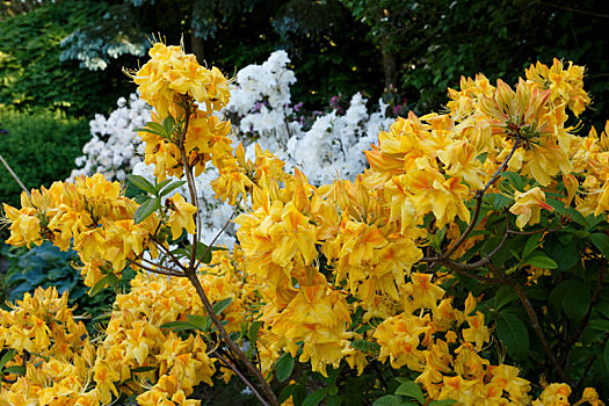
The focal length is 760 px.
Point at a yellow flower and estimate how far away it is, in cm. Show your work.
Pixel: (181, 216)
Opposite edges: (179, 194), (181, 234)
Span in the image = sqrt((181 - 179)^2 + (234 - 194)^2) = 40 px
Actual span ≈ 5.6 cm
Distance from the camera = focal length * actual span / span in the image = 760 * 5.6 / 40 = 106.4 cm
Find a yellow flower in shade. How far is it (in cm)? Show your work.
Pixel: (314, 326)
Opposite edges: (305, 287), (326, 376)
Span in the image = sqrt((326 - 305)^2 + (376 - 287)^2) = 91 px
Actual span ≈ 11.3 cm
Distance from the camera = focal length * actual span / span in the image = 760 * 11.3 / 91 = 94.4 cm
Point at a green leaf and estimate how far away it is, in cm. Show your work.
Pixel: (513, 335)
Opposite edges: (502, 312), (523, 357)
Span in the image = sqrt((523 - 502)^2 + (357 - 312)^2) = 50 px
Actual span ≈ 7.1 cm
Distance from the camera = focal length * actual span / span in the image = 760 * 7.1 / 50 = 107.9 cm
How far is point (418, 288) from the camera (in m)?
1.008
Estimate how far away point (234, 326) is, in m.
1.351
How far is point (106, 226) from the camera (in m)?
1.015
